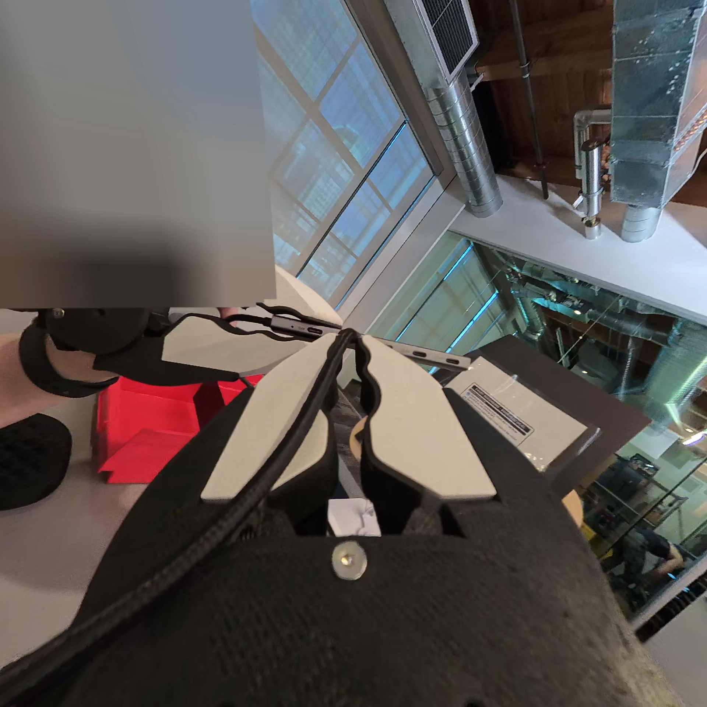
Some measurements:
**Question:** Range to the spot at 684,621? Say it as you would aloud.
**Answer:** nine feet

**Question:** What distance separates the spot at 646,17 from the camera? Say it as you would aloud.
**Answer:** four feet

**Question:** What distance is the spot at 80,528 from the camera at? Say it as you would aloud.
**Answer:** one foot

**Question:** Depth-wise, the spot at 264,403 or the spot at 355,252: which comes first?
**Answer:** the spot at 264,403

